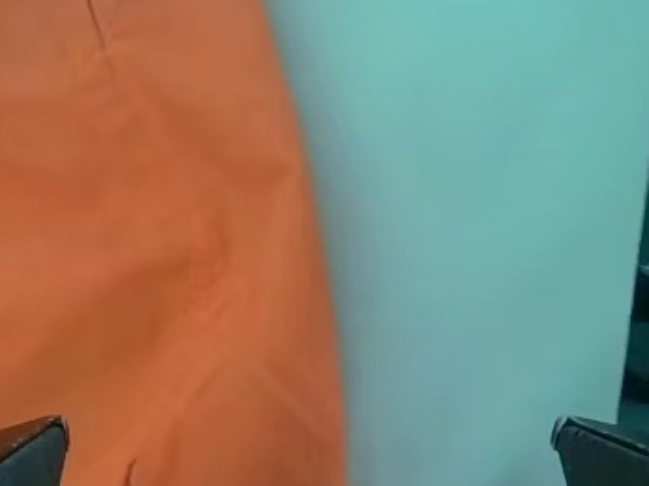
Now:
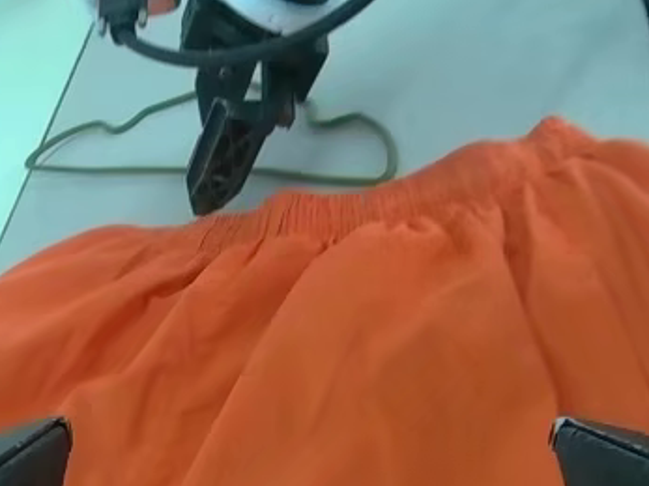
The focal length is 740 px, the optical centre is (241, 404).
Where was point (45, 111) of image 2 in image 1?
out of view
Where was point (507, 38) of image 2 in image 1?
out of view
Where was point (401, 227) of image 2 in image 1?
out of view
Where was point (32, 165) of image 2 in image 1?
out of view
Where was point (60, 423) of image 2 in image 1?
on the gripper
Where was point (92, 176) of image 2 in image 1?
out of view
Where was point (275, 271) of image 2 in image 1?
out of view
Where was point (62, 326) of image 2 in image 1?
out of view
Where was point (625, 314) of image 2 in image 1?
out of view
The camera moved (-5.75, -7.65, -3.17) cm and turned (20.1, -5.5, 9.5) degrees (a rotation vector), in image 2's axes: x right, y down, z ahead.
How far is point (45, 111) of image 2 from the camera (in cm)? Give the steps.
Match in image 1: out of view, so can't triangulate
Depth ≈ 56.8 cm
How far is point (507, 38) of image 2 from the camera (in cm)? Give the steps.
Match in image 1: out of view, so can't triangulate
Depth ≈ 37.1 cm
